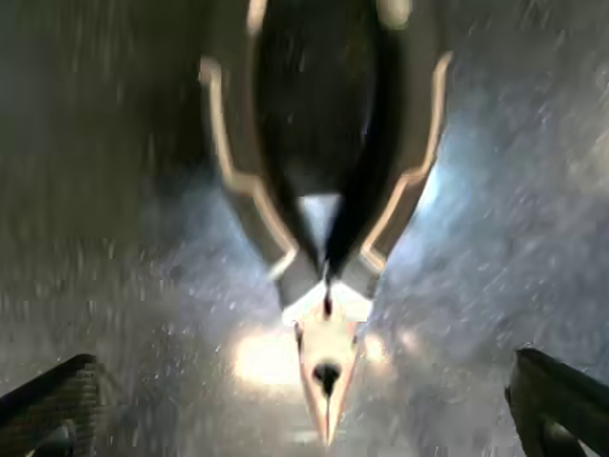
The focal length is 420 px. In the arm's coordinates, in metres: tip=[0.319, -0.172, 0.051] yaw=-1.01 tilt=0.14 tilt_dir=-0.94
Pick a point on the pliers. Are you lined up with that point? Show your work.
Pliers: at (324, 340)
Going straight down, the gripper lands at: (289, 309)
Gap right in the image ~ 0.010 m
Gap up in the image ~ -0.016 m
Image right, in the arm's axes = (cos(yaw), sin(yaw)) = (cos(-1.01), sin(-1.01)) = (0.532, -0.847)
Image up, in the arm's axes = (-sin(yaw), cos(yaw)) = (0.847, 0.532)
Move = gap right * image right + gap up * image up = 0.010 * (0.532, -0.847) + (-0.016) * (0.847, 0.532) = (-0.008, -0.017) m
Goal = tip + move = (0.319, -0.172) + (-0.008, -0.017) = (0.311, -0.189) m
Distance to move = sqrt((-0.008)**2 + (-0.017)**2) = 0.019 m
Lined up (within 0.02 m)? 0.019 < 0.02, so yes
